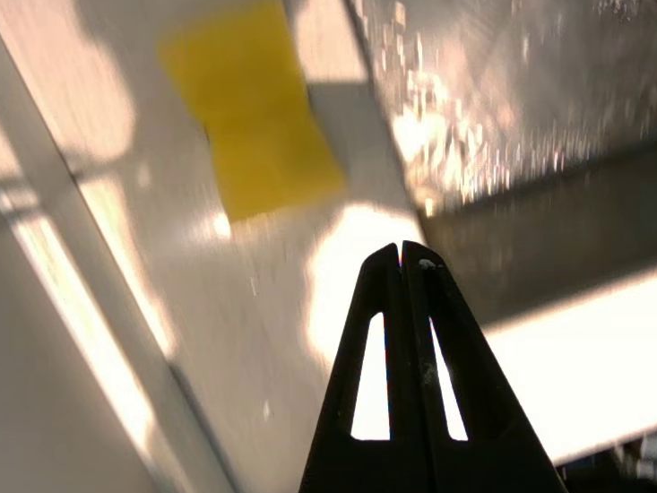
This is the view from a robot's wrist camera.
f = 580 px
(1) Where along the depth axis is the spot at pixel (332, 73), counting from the camera, in mm? No need to be exact.
Solution: 304 mm.
(2) How far does the camera sit from the spot at pixel (146, 314), in mm? No need to be exact.
Solution: 339 mm.
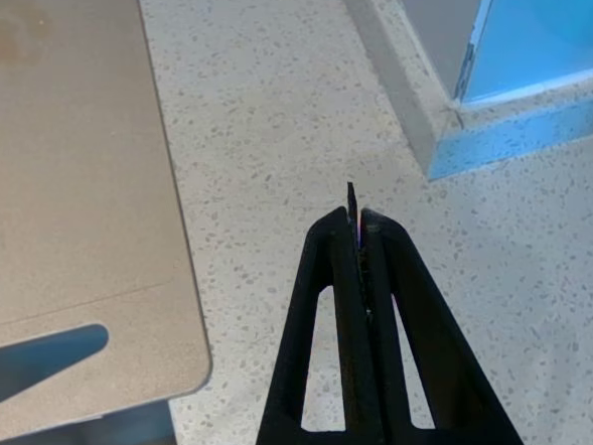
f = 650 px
(3) Where along the depth axis is the spot at pixel (62, 140), counting from the camera, in mm? No need to be exact.
Solution: 400 mm.
(4) How far does the camera sit from the spot at pixel (96, 390), in mm? No need to be exact.
Solution: 331 mm.
